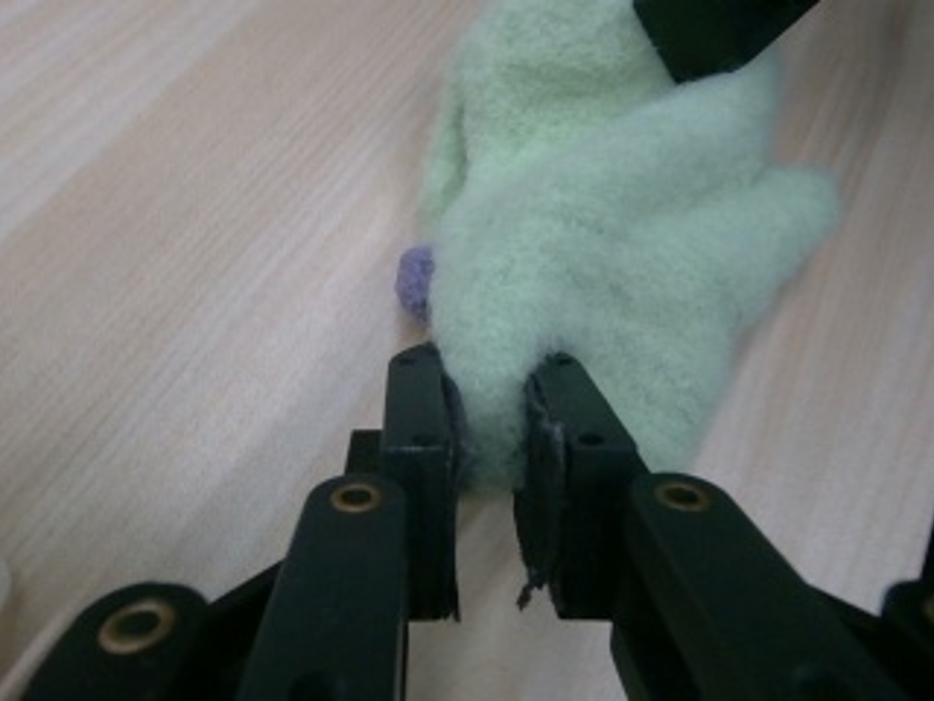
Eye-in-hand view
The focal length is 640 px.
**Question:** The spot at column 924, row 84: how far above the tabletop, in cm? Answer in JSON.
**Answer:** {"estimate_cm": 0.0}

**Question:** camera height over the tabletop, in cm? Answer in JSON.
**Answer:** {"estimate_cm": 11.9}

